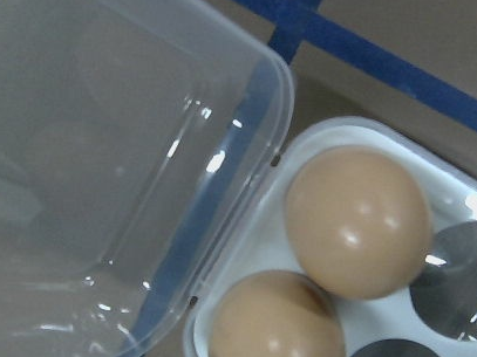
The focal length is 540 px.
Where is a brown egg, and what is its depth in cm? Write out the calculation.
Pixel: (276, 340)
Edge pixels: (209, 348), (343, 348)
Apparent span = 343 - 209 = 134 px
Real span ≈ 4.0 cm
Depth = focal length × real span / apparent span = 540 × 4.0 / 134 = 16.1 cm
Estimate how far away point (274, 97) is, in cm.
18.3
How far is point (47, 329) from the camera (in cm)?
20.6
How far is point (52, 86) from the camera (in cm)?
18.6
